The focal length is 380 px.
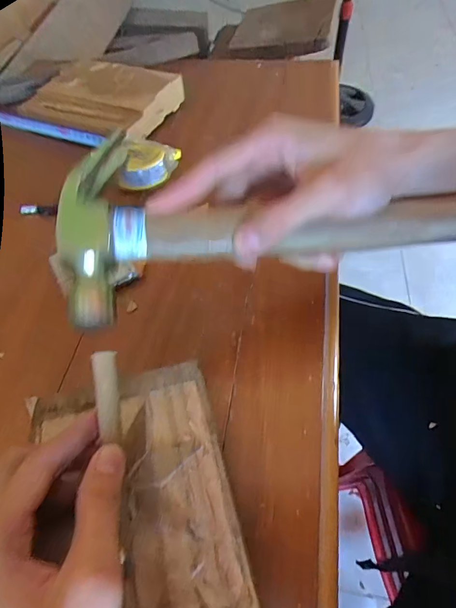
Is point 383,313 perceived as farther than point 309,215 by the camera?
Yes

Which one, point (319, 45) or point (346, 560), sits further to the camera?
point (319, 45)

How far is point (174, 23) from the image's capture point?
1.150m

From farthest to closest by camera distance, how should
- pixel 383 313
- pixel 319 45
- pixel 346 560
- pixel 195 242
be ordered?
pixel 319 45
pixel 346 560
pixel 383 313
pixel 195 242

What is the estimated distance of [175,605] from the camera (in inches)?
7.16

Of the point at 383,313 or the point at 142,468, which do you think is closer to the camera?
the point at 142,468

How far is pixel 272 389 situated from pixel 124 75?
44.2 centimetres

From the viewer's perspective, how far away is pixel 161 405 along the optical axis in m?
0.238

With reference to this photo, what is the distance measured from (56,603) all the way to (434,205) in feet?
0.935

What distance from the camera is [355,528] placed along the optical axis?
2.671 feet

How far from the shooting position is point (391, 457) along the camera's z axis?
43.9 centimetres

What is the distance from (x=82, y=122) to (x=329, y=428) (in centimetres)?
43.1

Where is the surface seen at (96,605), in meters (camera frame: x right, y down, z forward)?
(-0.047, 0.108, 0.136)

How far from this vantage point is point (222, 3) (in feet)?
4.307

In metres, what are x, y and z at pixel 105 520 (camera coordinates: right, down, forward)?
(-0.053, 0.093, 0.163)

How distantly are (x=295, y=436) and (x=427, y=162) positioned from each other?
19.9 cm

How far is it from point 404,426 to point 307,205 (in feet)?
1.160

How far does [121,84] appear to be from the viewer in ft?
1.555

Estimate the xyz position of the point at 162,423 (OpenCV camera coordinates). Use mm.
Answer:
(-40, 73, 232)

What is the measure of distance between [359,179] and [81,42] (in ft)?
4.138

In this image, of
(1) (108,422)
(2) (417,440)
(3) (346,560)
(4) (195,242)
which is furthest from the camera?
(3) (346,560)

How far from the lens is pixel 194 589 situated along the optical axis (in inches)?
7.27

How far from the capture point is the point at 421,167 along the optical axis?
0.237 metres
